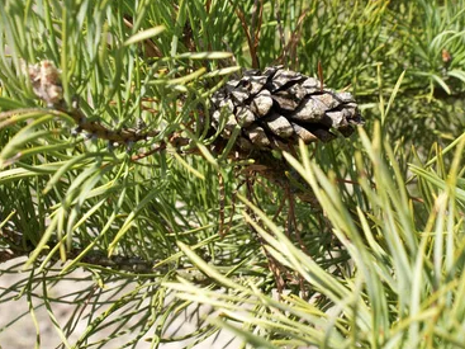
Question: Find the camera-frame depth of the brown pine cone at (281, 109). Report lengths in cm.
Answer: Approx. 33.8 cm.

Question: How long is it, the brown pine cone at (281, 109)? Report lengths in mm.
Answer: Approx. 46 mm.

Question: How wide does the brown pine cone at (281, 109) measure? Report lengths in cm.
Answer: Approx. 2.5 cm.

